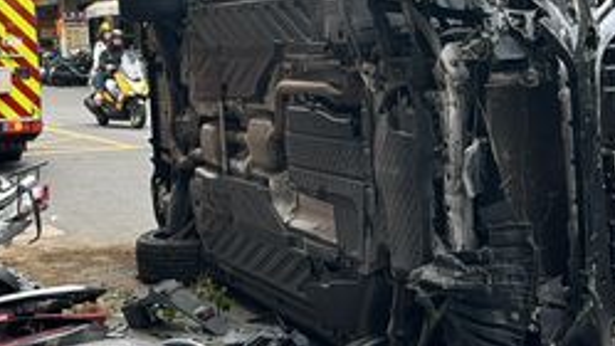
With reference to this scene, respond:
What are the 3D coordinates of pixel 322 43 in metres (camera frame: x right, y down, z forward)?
(0.06, -0.54, 5.07)

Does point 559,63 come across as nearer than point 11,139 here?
Yes

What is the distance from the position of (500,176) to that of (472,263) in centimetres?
31

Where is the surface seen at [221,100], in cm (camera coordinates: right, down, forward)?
(-45, -38, 636)

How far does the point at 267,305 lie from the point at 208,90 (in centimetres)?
120

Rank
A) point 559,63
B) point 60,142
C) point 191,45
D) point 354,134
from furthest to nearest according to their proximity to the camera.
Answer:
point 60,142 > point 191,45 > point 354,134 > point 559,63

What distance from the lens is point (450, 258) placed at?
4.33 meters

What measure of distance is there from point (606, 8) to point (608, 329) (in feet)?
3.62

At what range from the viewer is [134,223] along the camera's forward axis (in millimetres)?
9715

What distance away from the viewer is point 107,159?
14587 millimetres

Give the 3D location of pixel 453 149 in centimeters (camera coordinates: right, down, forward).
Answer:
(50, -8, 424)

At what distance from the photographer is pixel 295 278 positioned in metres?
5.64

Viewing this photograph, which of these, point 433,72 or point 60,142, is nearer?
point 433,72

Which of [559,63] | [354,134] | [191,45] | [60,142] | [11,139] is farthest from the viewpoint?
[60,142]

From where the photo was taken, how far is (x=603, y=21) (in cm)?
426

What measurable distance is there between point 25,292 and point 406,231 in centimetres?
142

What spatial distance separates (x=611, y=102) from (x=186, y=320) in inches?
102

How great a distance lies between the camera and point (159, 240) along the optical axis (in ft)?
23.2

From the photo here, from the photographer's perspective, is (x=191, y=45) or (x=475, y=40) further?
(x=191, y=45)

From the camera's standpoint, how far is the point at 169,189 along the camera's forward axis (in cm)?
735

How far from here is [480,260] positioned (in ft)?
14.0

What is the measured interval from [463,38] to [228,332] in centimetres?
226

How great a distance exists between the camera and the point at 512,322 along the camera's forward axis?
13.9 feet
